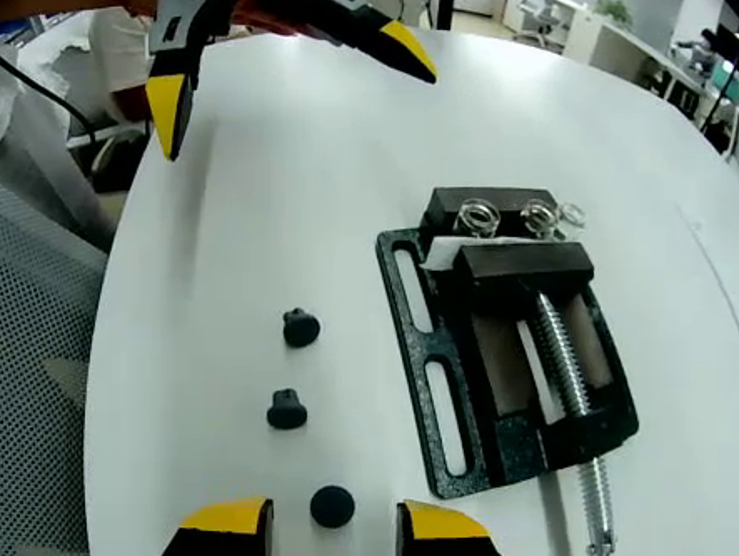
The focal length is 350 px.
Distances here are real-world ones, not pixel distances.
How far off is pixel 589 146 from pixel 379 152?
0.847ft

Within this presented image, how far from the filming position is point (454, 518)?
7.9cm

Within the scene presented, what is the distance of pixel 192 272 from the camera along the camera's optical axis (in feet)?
0.647

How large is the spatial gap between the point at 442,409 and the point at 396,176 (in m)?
0.168

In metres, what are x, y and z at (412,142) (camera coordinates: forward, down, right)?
(0.282, -0.114, 0.039)

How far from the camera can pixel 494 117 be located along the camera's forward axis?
32.7 centimetres

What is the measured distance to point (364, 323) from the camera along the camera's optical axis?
0.606 ft

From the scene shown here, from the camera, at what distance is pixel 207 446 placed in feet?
0.464

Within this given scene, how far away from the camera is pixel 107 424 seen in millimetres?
140

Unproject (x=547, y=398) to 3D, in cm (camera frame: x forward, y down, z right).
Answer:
(16.8, 6.1, 10.0)

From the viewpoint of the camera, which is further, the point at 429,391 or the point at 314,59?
the point at 314,59

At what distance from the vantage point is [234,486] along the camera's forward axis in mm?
132

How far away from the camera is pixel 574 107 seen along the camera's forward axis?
0.390 metres

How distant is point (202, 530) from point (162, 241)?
19.8 centimetres

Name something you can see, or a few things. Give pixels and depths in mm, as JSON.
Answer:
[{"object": "rubber stopper", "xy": [331, 505], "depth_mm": 129}]

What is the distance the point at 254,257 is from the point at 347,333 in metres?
0.075

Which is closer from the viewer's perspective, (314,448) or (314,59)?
(314,448)
